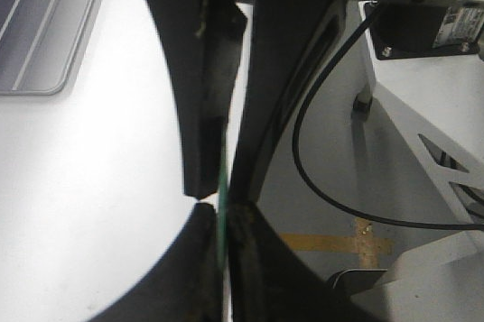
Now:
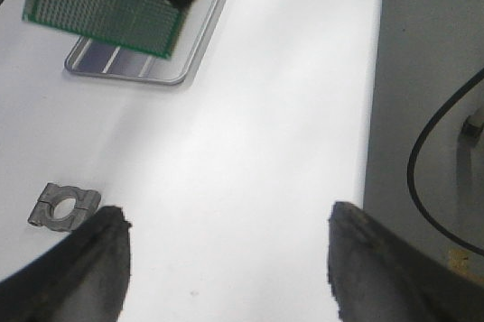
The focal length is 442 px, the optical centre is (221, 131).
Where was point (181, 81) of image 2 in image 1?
[60, 90]
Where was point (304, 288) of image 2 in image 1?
hidden
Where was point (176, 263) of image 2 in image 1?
[69, 280]
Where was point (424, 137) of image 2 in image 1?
[301, 117]
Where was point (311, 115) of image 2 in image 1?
hidden
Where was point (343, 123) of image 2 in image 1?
hidden
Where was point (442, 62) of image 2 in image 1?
hidden
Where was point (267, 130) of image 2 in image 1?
[154, 129]
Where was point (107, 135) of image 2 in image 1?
out of view
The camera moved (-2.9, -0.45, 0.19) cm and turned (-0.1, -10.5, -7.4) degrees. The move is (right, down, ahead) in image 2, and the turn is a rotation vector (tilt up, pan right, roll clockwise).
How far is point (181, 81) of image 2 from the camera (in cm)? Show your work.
Match in image 1: (60, 90)
Lens distortion: small
Without the rotation = (60, 90) rotated by (0.1, 10.5, 7.4) degrees = (153, 77)
Shift in x = 153 - 181 = -28 px
Pixels from centre = 153 - 221 = -68 px
Depth = (focal length × move right - pixels from centre × move ahead) / shift = (442 × (-2.9) - (-68) × 0.19) / (-28) = (-1281.8 - (-12.92)) / (-28) = -1268.88 / (-28) = 45.3 cm
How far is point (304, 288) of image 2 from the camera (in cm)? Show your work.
Match in image 1: hidden, so can't triangulate
Estimated depth ≈ 32.0 cm
